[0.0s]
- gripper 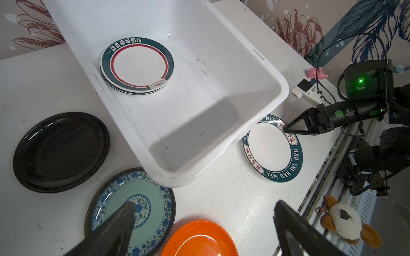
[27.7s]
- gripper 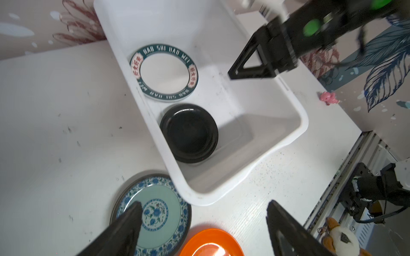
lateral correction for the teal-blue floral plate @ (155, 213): Left
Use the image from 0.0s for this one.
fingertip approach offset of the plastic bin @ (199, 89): 36.6 centimeters
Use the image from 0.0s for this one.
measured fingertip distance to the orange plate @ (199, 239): 24.2 centimeters
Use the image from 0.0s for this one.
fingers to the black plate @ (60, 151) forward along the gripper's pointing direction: 17.4 centimeters
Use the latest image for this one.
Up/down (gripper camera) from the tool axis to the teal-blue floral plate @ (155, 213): Down
